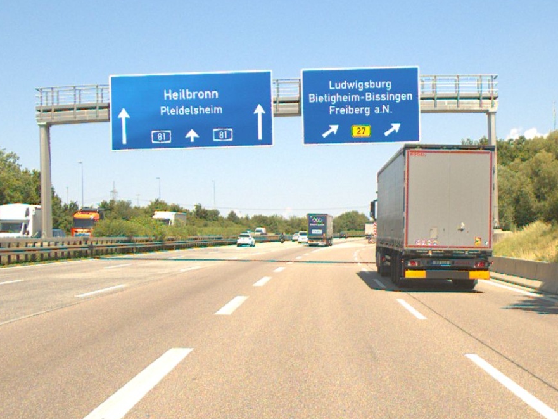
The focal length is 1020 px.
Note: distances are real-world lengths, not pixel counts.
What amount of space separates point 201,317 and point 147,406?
10.0 metres

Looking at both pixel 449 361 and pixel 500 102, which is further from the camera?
pixel 500 102

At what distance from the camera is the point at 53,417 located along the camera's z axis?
856cm

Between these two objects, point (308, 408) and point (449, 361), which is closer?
point (308, 408)

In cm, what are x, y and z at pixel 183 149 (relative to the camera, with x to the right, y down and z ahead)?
(-527, -316, 5693)

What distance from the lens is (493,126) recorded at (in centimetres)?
5617

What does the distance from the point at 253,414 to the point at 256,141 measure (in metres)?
48.1

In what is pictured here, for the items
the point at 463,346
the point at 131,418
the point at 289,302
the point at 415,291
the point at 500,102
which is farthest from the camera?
the point at 500,102

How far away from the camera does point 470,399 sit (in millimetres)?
9853

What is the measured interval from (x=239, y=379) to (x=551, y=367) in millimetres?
3862

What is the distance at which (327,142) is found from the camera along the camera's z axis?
5643cm

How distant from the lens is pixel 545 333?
1649 centimetres

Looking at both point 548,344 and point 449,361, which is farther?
point 548,344

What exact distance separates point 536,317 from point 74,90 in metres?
43.3

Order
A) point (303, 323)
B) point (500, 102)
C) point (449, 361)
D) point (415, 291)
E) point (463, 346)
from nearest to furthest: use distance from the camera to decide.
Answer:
1. point (449, 361)
2. point (463, 346)
3. point (303, 323)
4. point (415, 291)
5. point (500, 102)

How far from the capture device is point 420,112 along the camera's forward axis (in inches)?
2194

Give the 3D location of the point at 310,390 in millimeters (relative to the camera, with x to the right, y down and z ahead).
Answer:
(315, 1731, 10216)

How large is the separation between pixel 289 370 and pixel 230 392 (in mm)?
1814

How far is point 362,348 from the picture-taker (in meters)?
14.3

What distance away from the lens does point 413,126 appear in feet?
184

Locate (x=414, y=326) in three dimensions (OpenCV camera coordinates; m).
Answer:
(2.35, 1.94, 17.62)

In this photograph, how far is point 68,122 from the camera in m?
57.7

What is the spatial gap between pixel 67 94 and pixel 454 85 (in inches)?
851
